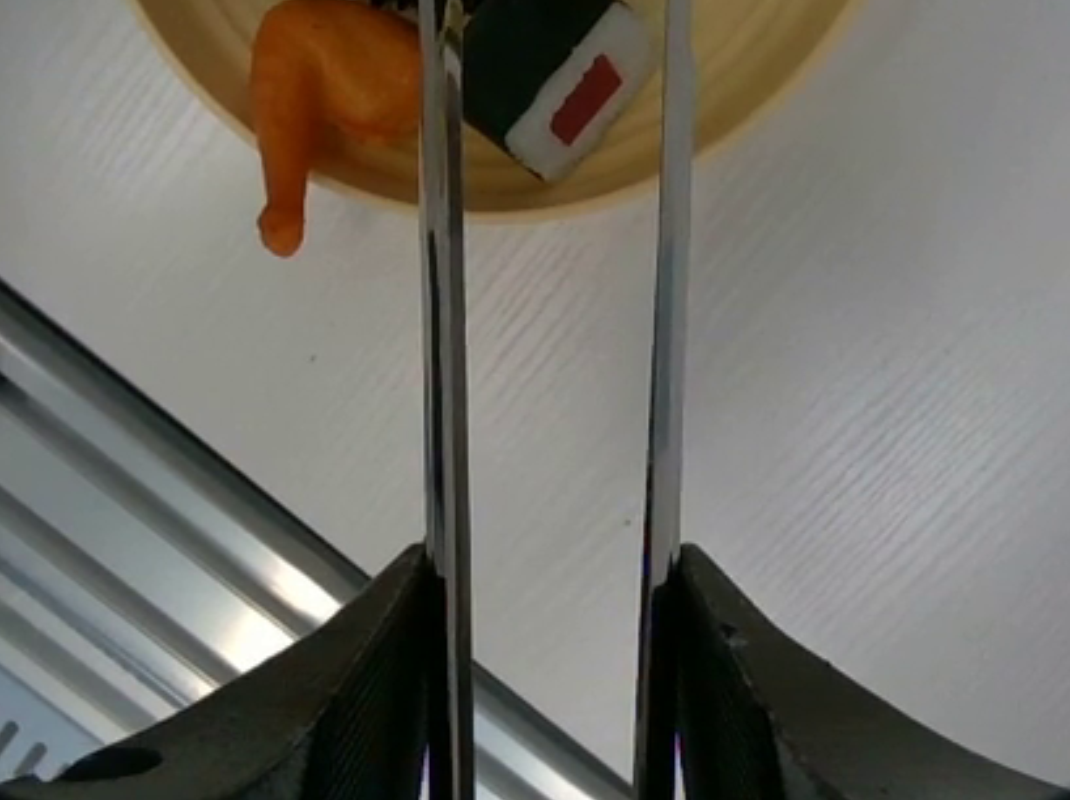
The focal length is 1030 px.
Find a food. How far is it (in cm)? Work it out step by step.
Pixel: (333, 61)
Endpoints: (255, 126), (417, 126)
Size in the image = 417 - 255 = 162 px
True size ≈ 3.8 cm
Distance from the camera = focal length × true size / size in the image = 1030 × 3.8 / 162 = 24.2 cm
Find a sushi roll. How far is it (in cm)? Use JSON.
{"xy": [561, 53], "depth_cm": 22.0}
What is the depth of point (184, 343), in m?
0.293
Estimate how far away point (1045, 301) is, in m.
0.269
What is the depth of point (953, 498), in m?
0.282
